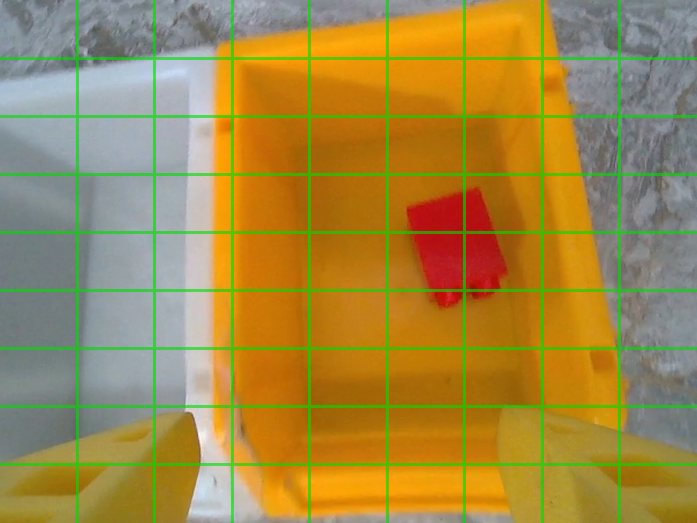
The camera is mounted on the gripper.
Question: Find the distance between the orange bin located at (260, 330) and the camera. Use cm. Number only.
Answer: 16.2

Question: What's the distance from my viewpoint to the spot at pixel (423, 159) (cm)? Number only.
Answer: 22.4

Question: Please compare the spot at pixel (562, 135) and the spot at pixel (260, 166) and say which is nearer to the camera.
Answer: spot at pixel (562, 135)

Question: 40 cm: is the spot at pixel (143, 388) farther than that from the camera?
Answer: no

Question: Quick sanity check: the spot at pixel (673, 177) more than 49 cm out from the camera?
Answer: no

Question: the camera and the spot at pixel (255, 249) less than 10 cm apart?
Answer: no

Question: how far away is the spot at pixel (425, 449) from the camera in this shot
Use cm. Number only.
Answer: 16.7

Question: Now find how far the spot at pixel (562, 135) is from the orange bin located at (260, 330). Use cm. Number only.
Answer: 12.1

